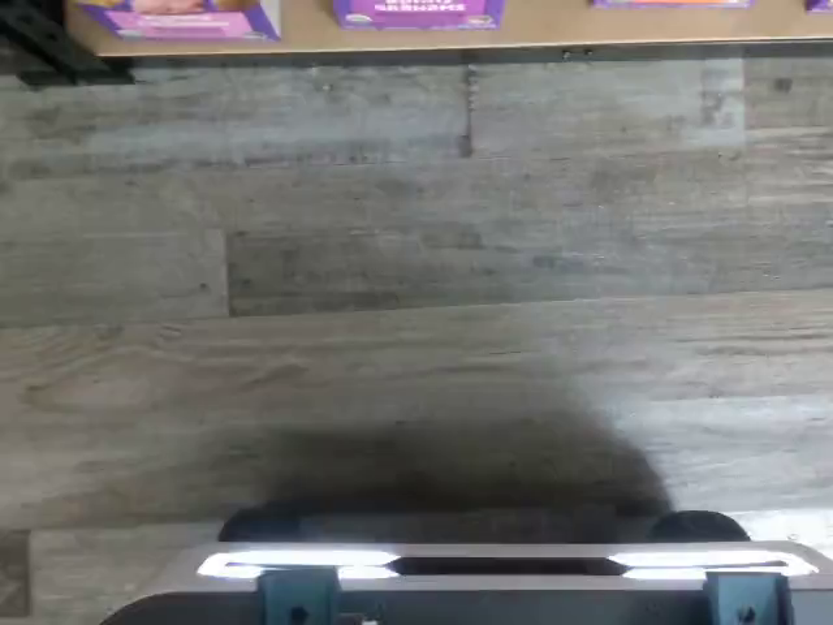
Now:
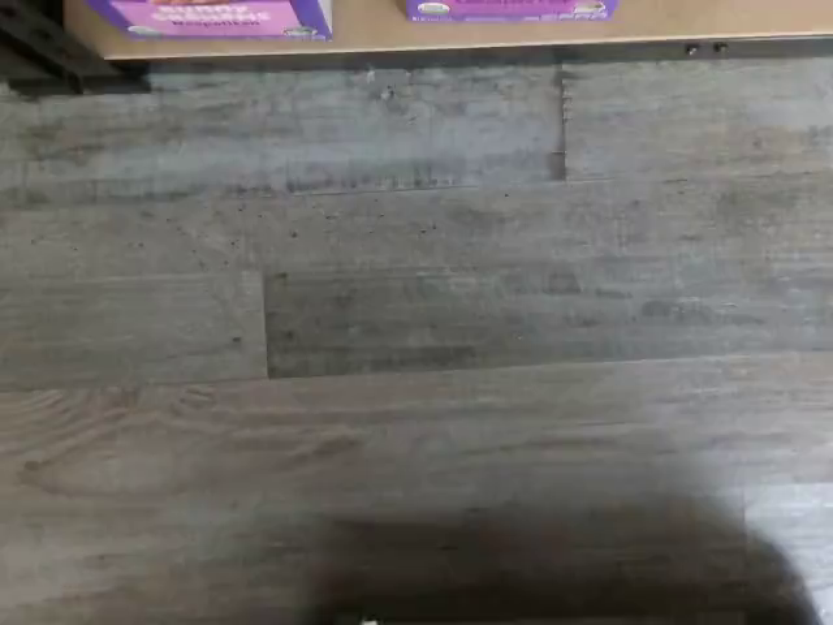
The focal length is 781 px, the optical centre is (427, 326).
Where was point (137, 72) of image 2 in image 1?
[123, 67]
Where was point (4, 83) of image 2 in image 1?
[14, 75]
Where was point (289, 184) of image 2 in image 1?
[247, 159]
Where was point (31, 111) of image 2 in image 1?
[35, 98]
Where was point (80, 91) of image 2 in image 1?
[75, 83]
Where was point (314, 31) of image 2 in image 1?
[264, 36]
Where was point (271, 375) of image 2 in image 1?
[231, 314]
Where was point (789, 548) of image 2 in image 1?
[650, 453]
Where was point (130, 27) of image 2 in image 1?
[119, 31]
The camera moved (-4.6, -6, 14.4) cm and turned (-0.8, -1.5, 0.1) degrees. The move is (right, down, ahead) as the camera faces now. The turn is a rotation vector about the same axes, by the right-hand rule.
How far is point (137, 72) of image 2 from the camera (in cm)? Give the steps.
Match in image 1: (123, 67)
Lens distortion: small
With the camera's turn undone = (123, 67) rotated by (0.8, 1.5, -0.1) degrees = (144, 58)
Shift in y = 58 - 72 = -14 px
Pixels from centre = 58 - 326 = -268 px
Depth = (focal length * move down - pixels from centre * move ahead) / shift = (781 * (-6) - (-268) * 14.4) / (-14) = (-4686 - (-3859.2)) / (-14) = -826.8 / (-14) = 59.1 cm
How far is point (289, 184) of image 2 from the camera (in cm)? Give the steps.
Match in image 1: (247, 159)
Lens distortion: small
With the camera's turn undone = (247, 159) rotated by (0.8, 1.5, -0.1) degrees = (268, 149)
Shift in y = 149 - 184 = -35 px
Pixels from centre = 149 - 326 = -177 px
Depth = (focal length * move down - pixels from centre * move ahead) / shift = (781 * (-6) - (-177) * 14.4) / (-35) = (-4686 - (-2548.8)) / (-35) = -2137.2 / (-35) = 61.1 cm
